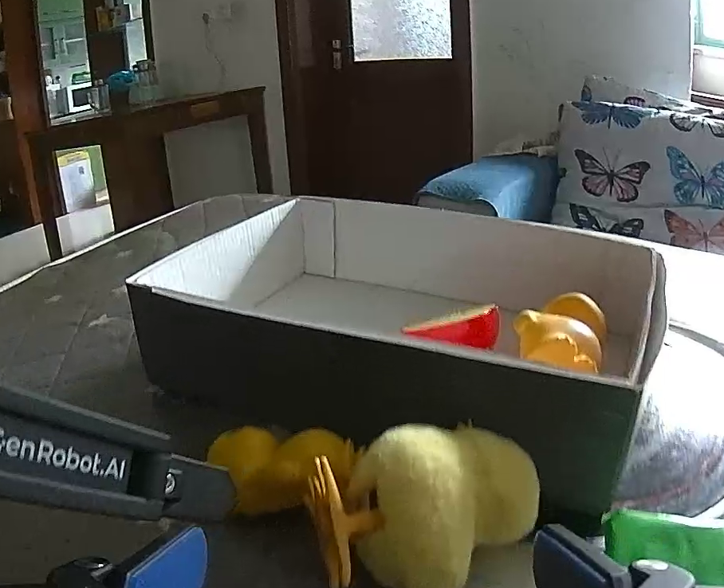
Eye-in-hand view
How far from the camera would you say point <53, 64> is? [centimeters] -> 392.0 cm.
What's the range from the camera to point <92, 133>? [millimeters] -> 2181 mm.
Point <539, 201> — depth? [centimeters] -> 158.7 cm.
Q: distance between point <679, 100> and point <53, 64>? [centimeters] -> 424.6 cm.
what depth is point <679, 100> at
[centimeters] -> 155.0 cm.
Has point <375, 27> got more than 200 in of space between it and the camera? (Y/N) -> N.
